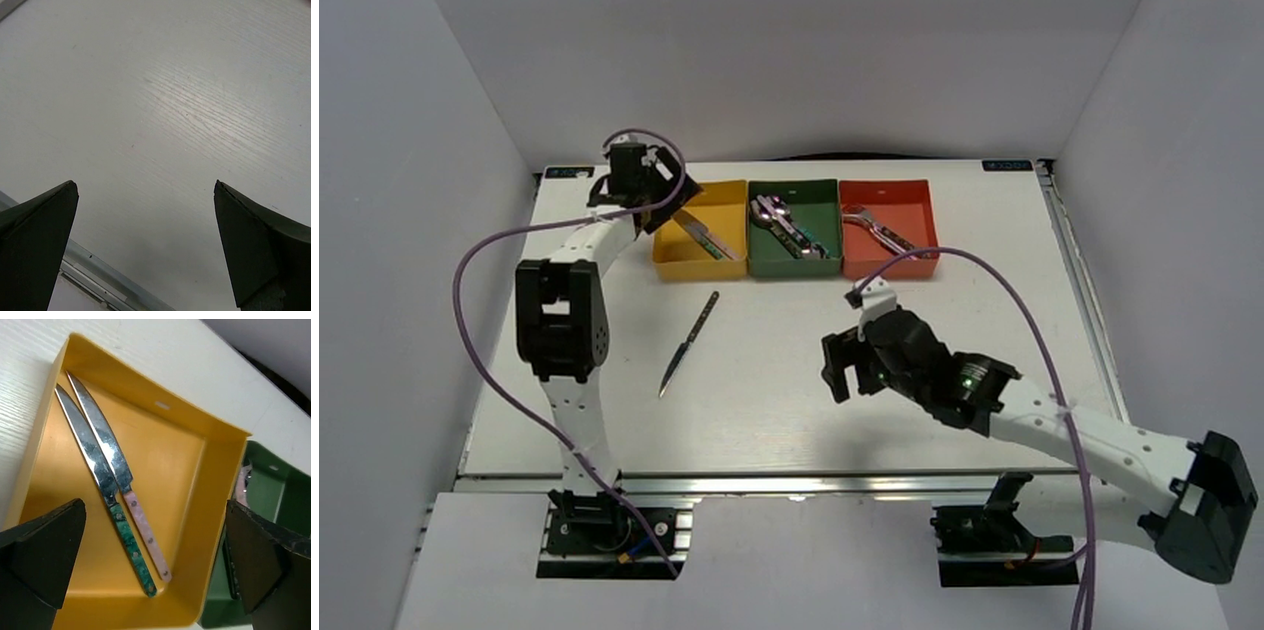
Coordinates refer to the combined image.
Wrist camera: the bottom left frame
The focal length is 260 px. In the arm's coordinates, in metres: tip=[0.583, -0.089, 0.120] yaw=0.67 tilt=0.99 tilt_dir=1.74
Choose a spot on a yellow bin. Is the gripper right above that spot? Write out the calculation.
Yellow bin: pixel (187, 422)
Spot straight below the gripper: (91, 489)
Gap right in the image ≈ 0.093 m
Gap up in the image ≈ 0.066 m
Image right, in the arm's axes = (cos(yaw), sin(yaw)) = (cos(0.67), sin(0.67)) = (0.784, 0.621)
Image up, in the arm's axes = (-sin(yaw), cos(yaw)) = (-0.621, 0.784)
Move = gap right · image right + gap up · image up = 0.093 · (0.784, 0.621) + 0.066 · (-0.621, 0.784) = (0.032, 0.109) m
Target = tip + move = (0.583, -0.089) + (0.032, 0.109) = (0.615, 0.020) m
Distance to move = √(0.032² + 0.109²) = 0.114 m
Lined up (within 0.02 m)? 0.114 ≥ 0.02, so no
